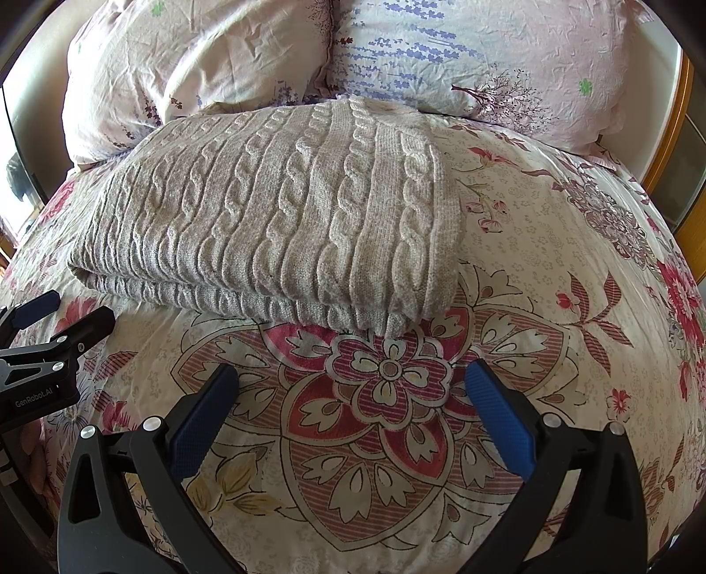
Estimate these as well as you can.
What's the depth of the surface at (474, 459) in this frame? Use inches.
3.5 in

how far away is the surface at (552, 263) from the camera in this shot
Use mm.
147 mm

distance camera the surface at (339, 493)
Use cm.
8.3 cm

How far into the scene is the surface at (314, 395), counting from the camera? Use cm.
10.8 cm

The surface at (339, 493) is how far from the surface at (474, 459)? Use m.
0.057 m

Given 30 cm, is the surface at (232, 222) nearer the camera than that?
yes

